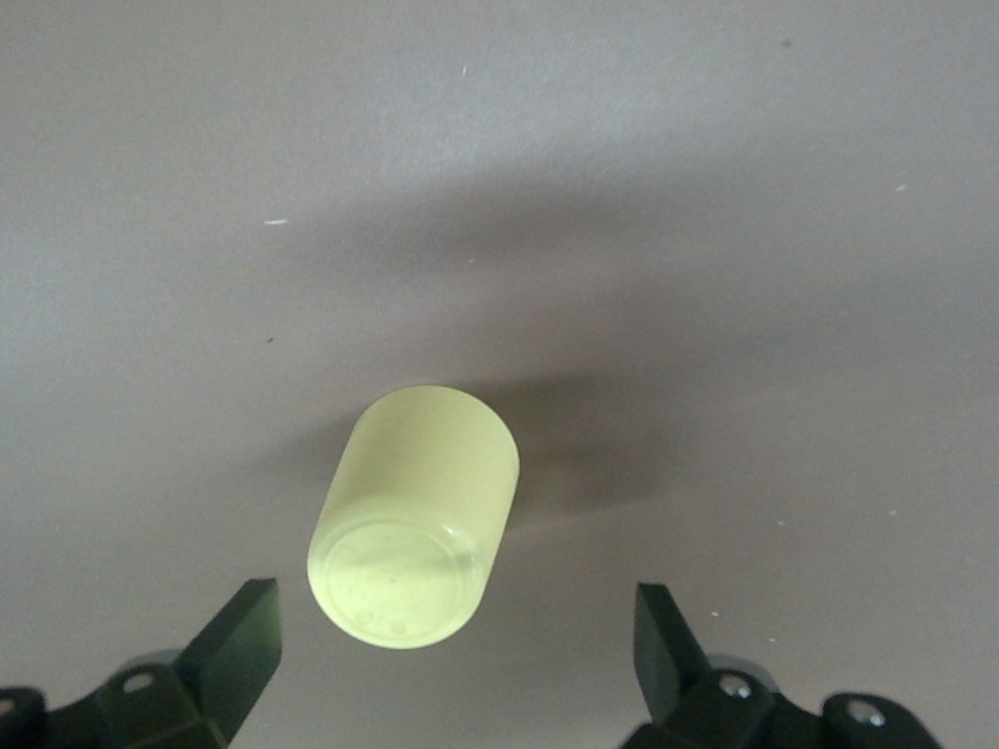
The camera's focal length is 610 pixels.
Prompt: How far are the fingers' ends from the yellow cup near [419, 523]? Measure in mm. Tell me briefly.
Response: The straight-line distance between the gripper tips and the yellow cup near [419, 523] is 27mm.

